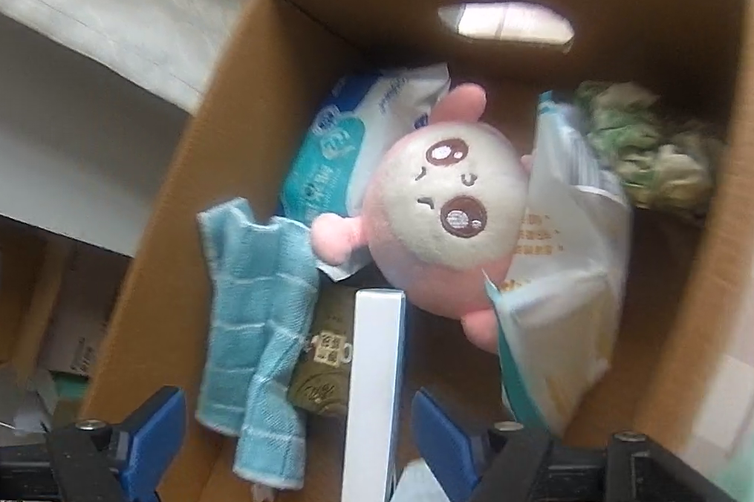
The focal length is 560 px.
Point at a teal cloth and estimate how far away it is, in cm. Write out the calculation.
Location: (261, 266)
Edge pixels: (256, 482), (258, 222)
Apparent size = sqrt((258 - 256)^2 + (482 - 222)^2) = 260 px
True size ≈ 14.6 cm
Depth = focal length * true size / apparent size = 560 * 14.6 / 260 = 31.4 cm
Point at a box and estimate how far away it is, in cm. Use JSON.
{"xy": [690, 28], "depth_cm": 17.0}
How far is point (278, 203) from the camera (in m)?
0.35
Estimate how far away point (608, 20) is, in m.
0.20
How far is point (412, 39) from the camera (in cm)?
31.4
